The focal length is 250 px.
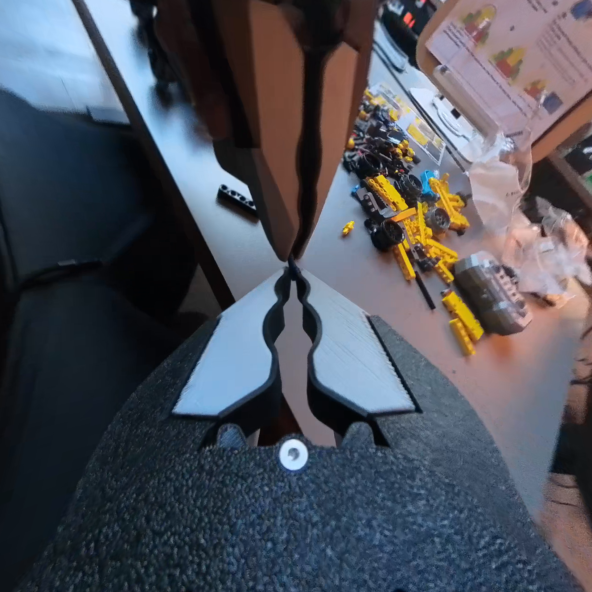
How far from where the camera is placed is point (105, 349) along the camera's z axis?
0.709ft

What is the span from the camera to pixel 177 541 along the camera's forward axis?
40mm

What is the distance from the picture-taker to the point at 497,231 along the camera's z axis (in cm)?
42.0

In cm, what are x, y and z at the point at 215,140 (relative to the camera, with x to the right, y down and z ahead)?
(-4.3, -8.3, 13.3)

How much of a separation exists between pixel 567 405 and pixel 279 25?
537 millimetres

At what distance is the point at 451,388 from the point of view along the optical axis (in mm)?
70

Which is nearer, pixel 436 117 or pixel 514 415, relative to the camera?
pixel 514 415

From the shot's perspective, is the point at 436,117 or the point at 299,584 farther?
the point at 436,117

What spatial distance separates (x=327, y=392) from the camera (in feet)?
0.226

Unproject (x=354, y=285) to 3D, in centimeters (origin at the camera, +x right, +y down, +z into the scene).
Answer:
(5.5, -0.9, 23.4)

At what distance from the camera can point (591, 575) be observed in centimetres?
24.1

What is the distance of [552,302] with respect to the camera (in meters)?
0.417

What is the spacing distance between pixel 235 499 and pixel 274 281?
8.7 centimetres

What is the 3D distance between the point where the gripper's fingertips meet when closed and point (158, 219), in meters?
0.250

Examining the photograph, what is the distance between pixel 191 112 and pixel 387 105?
1.345ft

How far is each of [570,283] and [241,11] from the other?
0.776 m

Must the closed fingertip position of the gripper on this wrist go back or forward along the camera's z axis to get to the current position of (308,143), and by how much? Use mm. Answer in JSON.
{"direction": "back", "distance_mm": 30}

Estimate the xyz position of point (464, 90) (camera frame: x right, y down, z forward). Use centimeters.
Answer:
(31.8, -38.8, 46.8)

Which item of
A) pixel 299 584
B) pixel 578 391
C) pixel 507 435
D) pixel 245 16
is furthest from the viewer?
pixel 578 391

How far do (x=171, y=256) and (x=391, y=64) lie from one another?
68.6cm

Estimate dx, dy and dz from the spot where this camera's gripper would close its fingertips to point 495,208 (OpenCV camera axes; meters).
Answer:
(0.338, -0.134, 0.267)

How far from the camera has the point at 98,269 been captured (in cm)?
25.2

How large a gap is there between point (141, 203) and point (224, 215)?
0.173 metres

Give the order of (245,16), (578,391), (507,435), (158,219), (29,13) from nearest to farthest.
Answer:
(245,16) → (507,435) → (158,219) → (578,391) → (29,13)

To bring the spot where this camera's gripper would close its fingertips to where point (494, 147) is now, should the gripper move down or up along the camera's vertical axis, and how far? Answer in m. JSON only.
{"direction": "up", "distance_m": 0.222}

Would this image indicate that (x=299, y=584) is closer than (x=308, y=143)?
Yes

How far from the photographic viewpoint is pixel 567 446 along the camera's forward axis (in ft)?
1.068
